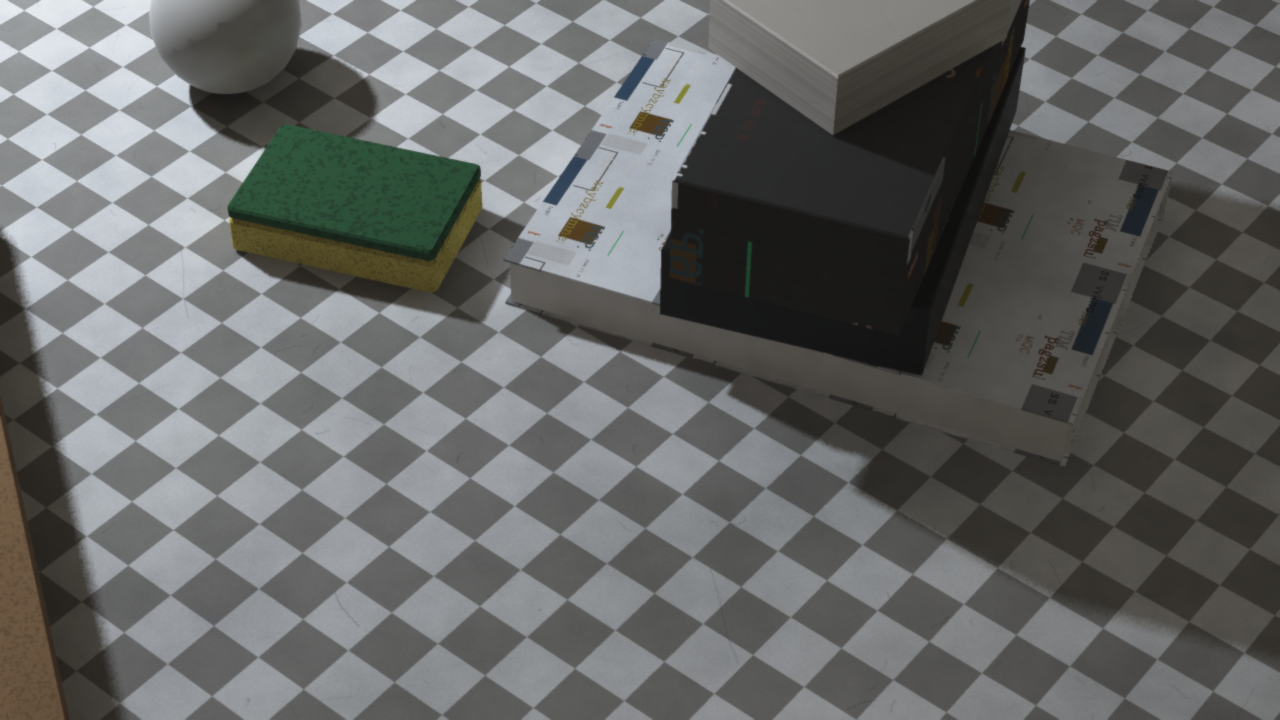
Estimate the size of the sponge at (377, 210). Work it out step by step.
Real size ~ 9.6 cm
Edge pixels: (244, 181), (468, 231)
Size in pixels = sqrt((468 - 244)**2 + (231 - 181)**2) = 230 px
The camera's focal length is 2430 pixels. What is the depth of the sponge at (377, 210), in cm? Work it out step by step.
Distance from the camera = focal length * real size / size in pixels = 2430 * 9.6 / 230 = 101.4 cm
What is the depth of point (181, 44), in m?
1.053
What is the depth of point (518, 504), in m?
0.917
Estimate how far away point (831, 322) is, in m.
0.929
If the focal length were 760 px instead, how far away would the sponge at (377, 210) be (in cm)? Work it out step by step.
Distance from the camera = focal length * real size / size in pixels = 760 * 9.6 / 230 = 31.7 cm
